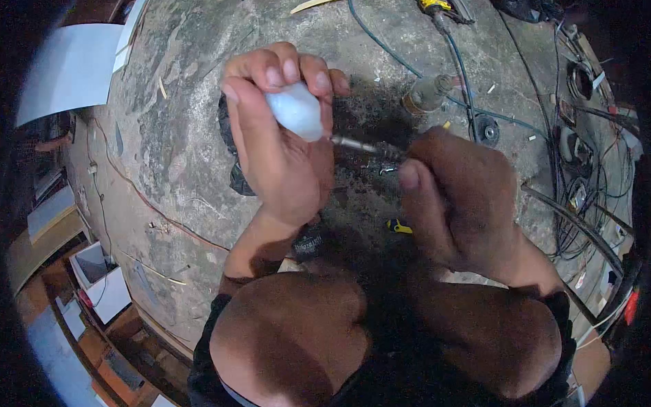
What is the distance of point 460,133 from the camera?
38.6cm

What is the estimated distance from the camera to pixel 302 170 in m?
0.123

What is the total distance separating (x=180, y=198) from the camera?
0.569 m

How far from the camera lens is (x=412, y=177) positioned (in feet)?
0.332

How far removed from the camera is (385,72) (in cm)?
38.1

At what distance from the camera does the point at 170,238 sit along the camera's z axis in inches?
24.64

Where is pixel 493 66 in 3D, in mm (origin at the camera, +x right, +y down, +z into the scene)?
(411, -340, 306)

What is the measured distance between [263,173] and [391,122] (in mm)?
380

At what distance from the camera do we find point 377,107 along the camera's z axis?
1.339 feet

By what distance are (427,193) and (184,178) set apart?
670mm

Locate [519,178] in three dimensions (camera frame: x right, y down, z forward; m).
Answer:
(0.508, -0.069, 0.374)

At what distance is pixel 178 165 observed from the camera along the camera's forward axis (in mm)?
535

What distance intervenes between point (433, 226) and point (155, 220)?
877mm

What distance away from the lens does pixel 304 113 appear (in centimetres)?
10.5

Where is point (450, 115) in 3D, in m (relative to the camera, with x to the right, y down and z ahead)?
(0.277, -0.197, 0.379)
